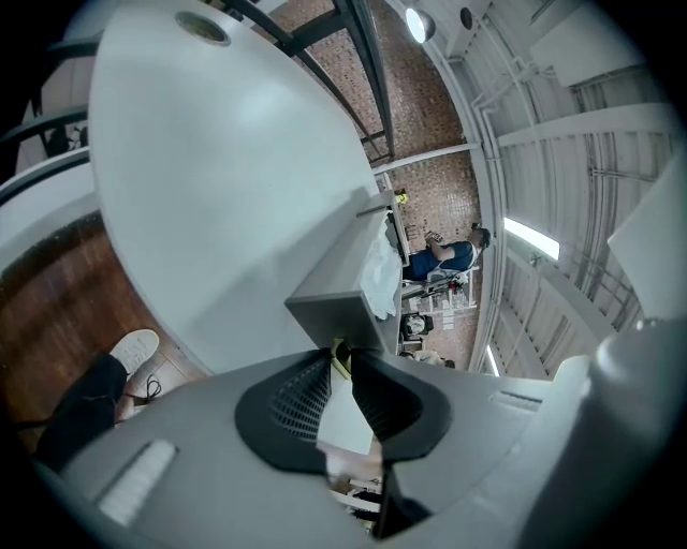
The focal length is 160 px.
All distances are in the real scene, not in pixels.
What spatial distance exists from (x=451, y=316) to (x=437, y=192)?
3.024m

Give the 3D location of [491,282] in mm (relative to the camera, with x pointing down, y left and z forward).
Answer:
(215, -3259, 2851)

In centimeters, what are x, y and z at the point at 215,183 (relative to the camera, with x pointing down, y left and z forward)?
(-5.2, 7.5, 7.3)

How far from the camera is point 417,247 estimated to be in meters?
3.088

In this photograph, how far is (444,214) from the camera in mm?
2633

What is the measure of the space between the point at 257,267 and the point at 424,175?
3229 millimetres

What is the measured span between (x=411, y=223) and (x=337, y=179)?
3076 millimetres

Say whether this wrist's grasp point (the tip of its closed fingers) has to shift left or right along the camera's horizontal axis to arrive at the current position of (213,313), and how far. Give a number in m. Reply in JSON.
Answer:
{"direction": "left", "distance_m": 0.073}

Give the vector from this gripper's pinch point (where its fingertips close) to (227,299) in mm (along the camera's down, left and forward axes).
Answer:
(-39, 70, -35)

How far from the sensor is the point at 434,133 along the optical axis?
198.9 cm

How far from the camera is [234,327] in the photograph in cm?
7.6

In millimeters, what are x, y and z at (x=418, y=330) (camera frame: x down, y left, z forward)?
(1188, -1522, 3038)

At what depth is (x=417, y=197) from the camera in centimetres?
264.2

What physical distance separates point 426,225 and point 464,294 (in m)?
1.716

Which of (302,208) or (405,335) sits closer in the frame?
(302,208)

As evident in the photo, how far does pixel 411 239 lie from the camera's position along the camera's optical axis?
3042mm

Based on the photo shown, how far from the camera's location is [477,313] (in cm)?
337.8

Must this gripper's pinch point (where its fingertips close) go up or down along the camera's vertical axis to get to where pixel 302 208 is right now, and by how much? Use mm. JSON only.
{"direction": "up", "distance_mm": 115}

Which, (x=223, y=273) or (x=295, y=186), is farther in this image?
(x=295, y=186)

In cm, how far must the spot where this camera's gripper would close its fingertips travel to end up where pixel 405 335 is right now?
349.2

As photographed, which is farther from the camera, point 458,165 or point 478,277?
point 478,277

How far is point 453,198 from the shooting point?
8.028 feet

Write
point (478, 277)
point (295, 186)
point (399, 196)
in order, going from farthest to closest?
point (478, 277)
point (399, 196)
point (295, 186)

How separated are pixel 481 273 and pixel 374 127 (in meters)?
3.604

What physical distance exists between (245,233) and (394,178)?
3.147m

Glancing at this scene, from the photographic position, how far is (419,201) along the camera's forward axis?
2.657 meters

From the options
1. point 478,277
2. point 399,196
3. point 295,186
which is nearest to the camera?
point 295,186
